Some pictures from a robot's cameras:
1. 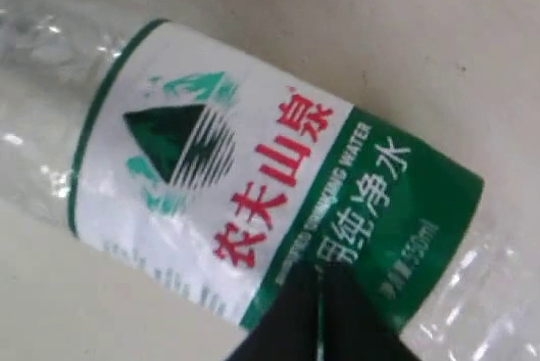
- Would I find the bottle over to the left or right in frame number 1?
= left
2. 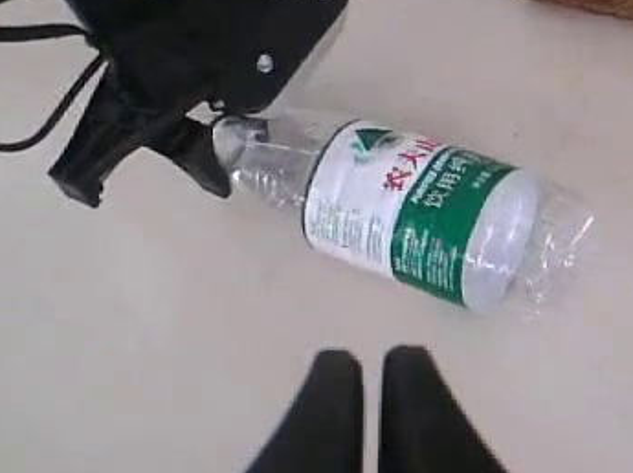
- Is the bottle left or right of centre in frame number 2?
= right
